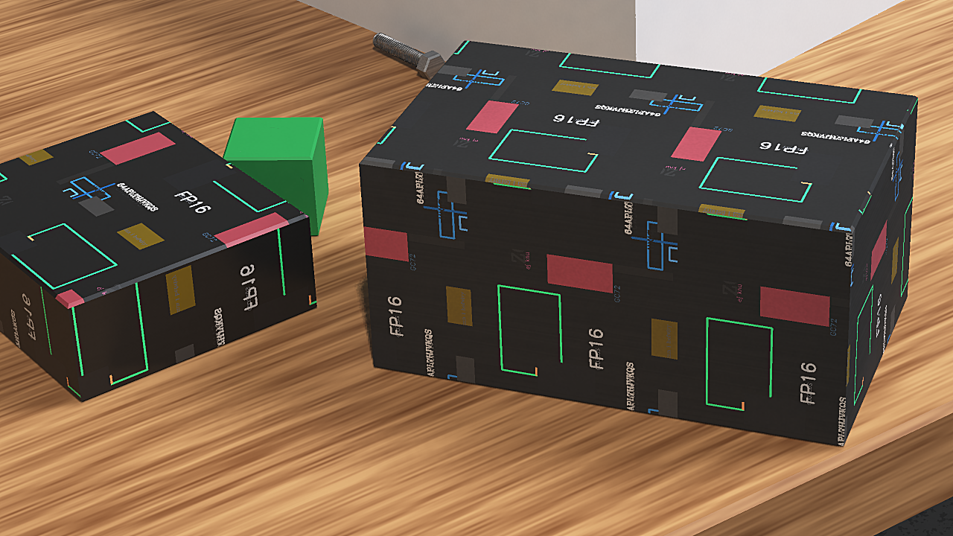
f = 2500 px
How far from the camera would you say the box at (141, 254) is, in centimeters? Roughly 63.2 cm
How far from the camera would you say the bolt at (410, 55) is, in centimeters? Roughly 78.1 cm
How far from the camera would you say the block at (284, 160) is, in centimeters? Roughly 68.3 cm
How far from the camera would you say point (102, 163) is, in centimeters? Roughly 67.6 cm
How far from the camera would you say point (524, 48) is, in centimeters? Roughly 65.5 cm
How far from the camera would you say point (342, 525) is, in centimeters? Roughly 57.8 cm
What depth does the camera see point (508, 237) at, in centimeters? Roughly 60.0 cm
